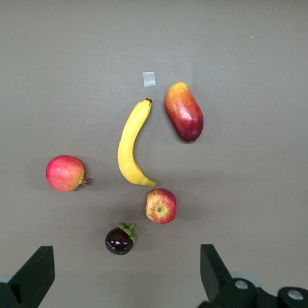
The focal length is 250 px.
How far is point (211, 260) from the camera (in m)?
0.128
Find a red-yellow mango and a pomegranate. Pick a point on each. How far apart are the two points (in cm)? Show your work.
Red-yellow mango: pixel (184, 111), depth ~ 48.4 cm
Pomegranate: pixel (65, 173), depth ~ 49.4 cm
Gap in the image plane ~ 26.5 cm
Depth gap = 49.4 - 48.4 = 1.0 cm
Straight-line distance = sqrt(gap in the image plane**2 + depth gap**2) = sqrt(26.5**2 + 1.0**2) = 26.5 cm
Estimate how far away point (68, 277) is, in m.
0.605
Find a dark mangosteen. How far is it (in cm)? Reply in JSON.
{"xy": [120, 239], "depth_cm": 53.3}
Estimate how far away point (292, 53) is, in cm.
51.4
